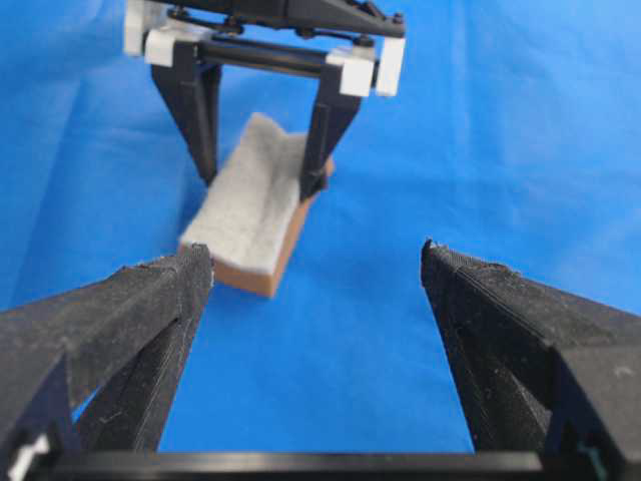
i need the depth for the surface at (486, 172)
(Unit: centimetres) 41.9 cm
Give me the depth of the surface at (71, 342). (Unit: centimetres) 9.6 cm
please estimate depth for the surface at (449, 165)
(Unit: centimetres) 42.2 cm
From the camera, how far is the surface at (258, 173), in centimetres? 38.0 cm
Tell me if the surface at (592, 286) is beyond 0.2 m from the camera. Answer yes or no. Yes
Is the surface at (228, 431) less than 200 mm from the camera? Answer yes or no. No
